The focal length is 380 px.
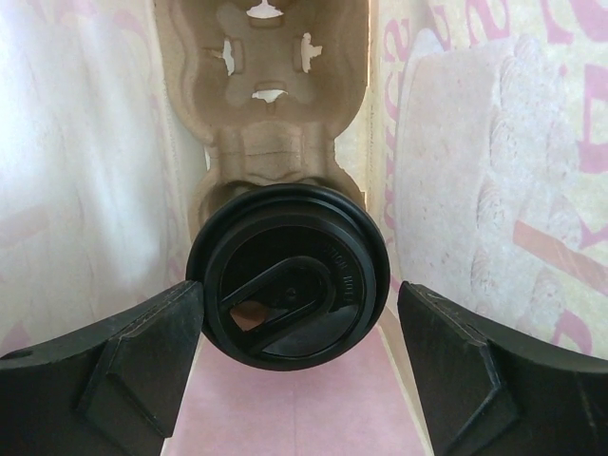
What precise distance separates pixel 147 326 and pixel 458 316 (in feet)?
0.268

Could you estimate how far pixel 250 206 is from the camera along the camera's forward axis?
138 mm

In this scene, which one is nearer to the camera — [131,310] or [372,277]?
[131,310]

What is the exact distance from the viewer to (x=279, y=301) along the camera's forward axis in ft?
0.473

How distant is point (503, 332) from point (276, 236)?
0.254 feet

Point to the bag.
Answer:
(77,142)

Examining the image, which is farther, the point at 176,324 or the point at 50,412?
the point at 176,324

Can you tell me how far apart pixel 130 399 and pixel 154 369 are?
1.4 cm

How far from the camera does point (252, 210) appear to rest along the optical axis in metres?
0.138

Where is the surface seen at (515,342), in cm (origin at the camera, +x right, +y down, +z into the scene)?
(4.7, 2.6, 8.2)

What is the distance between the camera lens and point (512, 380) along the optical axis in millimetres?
70

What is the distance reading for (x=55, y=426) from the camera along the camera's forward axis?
61 mm

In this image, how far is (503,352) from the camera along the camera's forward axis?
7.4 centimetres

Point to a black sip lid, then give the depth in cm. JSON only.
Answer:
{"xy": [288, 275], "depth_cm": 14.0}

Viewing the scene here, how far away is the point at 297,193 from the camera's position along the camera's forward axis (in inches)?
5.51

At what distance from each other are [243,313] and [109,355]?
7.0 cm

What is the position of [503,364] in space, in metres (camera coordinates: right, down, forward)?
(0.040, 0.027, 0.074)

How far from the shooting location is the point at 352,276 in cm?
14.1

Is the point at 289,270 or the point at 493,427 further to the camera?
the point at 289,270

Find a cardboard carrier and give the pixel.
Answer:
(261, 104)
